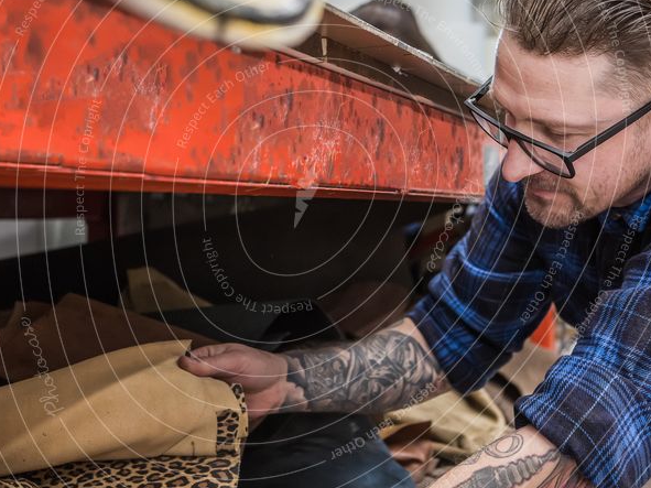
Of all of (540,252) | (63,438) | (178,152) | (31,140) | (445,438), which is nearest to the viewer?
(31,140)

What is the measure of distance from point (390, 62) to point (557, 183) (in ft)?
0.51

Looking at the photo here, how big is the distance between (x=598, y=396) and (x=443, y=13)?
1.34 feet

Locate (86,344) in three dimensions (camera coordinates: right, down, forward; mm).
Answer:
(-203, 85, 595)

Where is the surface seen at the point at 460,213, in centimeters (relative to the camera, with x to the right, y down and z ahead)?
(20, -4, 103)

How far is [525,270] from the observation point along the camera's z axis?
677mm

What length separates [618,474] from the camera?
450mm

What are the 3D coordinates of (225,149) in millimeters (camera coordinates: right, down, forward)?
(-57, -54, 401)

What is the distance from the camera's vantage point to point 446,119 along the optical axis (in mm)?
628

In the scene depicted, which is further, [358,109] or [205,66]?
[358,109]

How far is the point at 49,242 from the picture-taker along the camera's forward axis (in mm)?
1172

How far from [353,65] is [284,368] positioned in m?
0.28

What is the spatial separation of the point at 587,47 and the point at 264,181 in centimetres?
24

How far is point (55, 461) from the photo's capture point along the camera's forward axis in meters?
0.49

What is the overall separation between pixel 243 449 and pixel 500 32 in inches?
16.2

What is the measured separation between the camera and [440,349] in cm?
69

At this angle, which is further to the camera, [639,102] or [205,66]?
[639,102]

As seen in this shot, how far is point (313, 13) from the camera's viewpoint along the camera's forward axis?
0.43 metres

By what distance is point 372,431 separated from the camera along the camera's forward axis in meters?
0.68

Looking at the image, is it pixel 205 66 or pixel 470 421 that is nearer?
pixel 205 66

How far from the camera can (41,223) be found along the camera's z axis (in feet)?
3.72

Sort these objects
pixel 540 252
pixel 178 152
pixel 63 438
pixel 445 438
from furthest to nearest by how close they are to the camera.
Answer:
pixel 445 438 > pixel 540 252 > pixel 63 438 > pixel 178 152

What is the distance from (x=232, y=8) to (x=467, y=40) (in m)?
0.40
